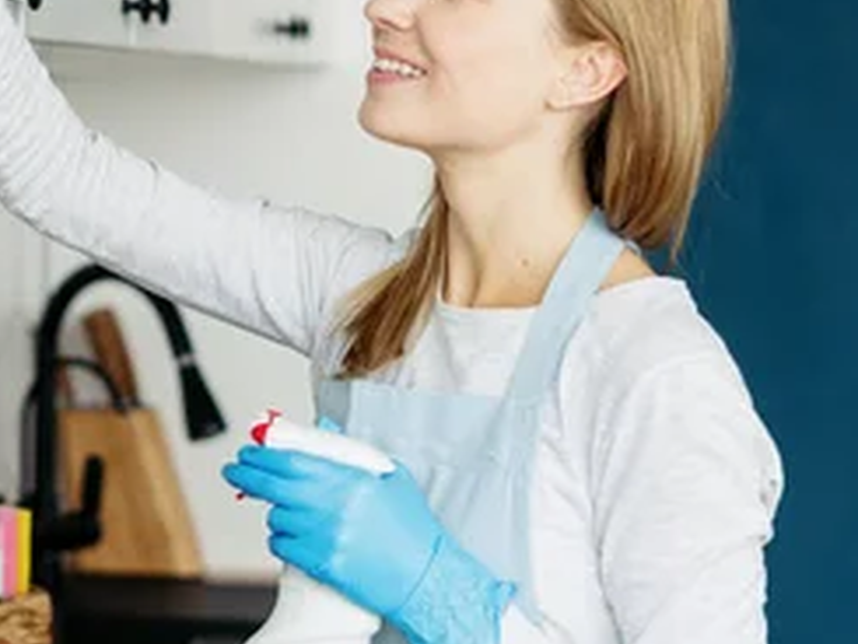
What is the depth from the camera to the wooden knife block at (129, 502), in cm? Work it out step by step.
Edge pixels: (135, 407), (135, 576)
True size across the view ≈ 20.1 cm
Apparent size = 576 − 407 = 169 px
Focal length ≈ 2730 px
Depth = focal length × true size / apparent size = 2730 × 20.1 / 169 = 324.7 cm
